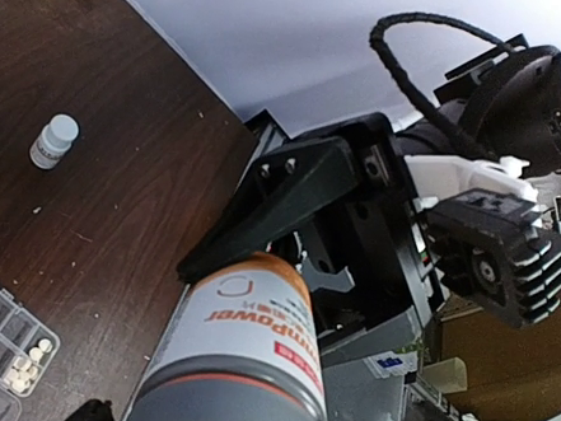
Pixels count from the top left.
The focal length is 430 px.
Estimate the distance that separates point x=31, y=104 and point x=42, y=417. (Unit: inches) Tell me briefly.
The real-world distance between point x=31, y=104 and point x=42, y=417 is approximately 12.6 inches.
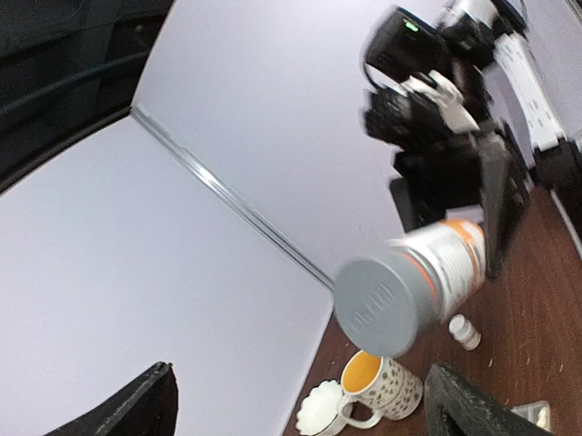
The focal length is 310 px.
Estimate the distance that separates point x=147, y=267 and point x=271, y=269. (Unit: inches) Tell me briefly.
The real-world distance between point x=147, y=267 and point x=271, y=269 is approximately 14.9 inches.
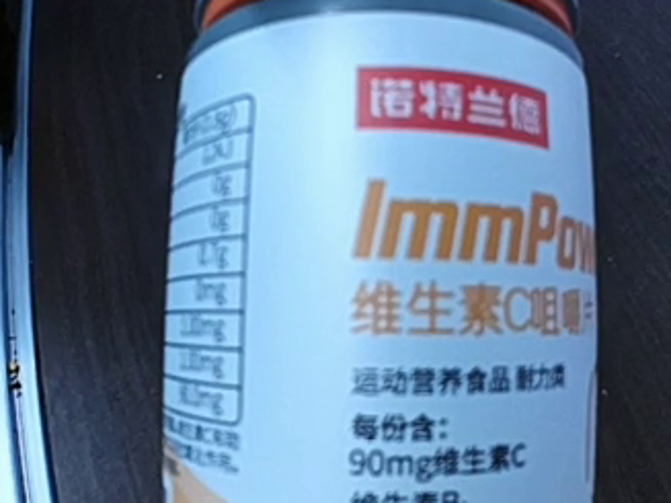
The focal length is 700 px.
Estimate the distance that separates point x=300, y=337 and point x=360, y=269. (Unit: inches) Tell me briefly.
The real-world distance between point x=300, y=337 and point x=360, y=269 is approximately 0.3 inches.
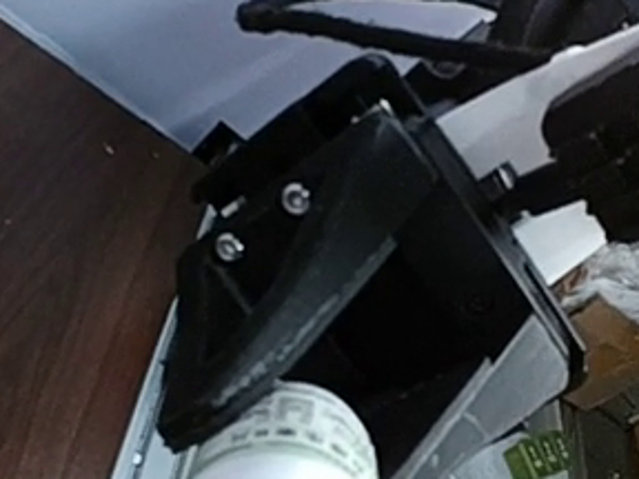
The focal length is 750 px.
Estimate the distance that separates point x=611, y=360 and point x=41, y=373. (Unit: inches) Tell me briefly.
The real-world distance between point x=611, y=360 and point x=41, y=373 is approximately 26.8 inches.
